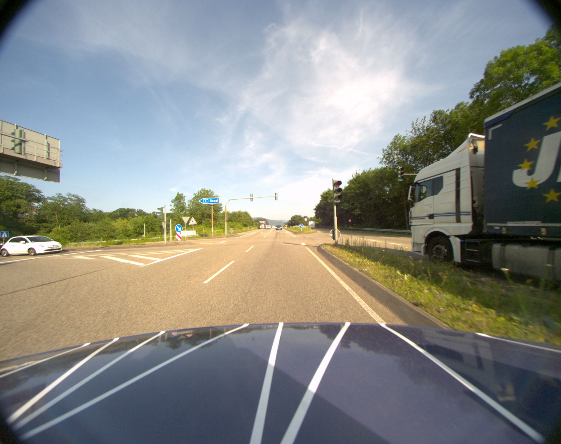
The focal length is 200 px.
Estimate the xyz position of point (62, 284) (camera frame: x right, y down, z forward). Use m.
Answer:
(-7.30, 2.00, 6.56)

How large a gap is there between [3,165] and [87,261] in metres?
9.64

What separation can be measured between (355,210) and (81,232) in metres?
87.5

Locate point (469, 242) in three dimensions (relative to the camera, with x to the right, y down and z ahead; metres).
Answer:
(5.28, 0.51, 5.55)

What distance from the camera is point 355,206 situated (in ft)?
152

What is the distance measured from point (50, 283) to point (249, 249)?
28.8 feet

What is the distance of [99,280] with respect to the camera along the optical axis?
668cm

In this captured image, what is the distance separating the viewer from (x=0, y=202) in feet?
241

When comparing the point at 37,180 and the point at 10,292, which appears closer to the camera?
the point at 10,292

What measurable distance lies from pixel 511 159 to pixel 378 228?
36323 millimetres

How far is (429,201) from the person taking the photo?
6.74 metres

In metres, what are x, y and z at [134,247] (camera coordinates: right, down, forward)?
(-13.01, 2.04, 17.43)

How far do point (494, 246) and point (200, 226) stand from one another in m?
42.1

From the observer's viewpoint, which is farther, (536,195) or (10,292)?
(10,292)

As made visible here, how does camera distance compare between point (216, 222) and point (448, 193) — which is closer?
point (448, 193)

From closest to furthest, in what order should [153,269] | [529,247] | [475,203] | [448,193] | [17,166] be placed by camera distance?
[529,247] → [475,203] → [448,193] → [153,269] → [17,166]

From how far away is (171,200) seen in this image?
41.1m

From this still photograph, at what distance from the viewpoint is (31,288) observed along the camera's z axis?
621cm

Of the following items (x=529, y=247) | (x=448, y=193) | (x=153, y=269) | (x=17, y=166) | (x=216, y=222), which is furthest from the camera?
(x=216, y=222)

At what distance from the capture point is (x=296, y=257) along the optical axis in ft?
31.2

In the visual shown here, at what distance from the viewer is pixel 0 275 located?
27.1 ft

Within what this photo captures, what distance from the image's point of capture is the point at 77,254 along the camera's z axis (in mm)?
14975

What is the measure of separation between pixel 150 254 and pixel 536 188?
16679 mm
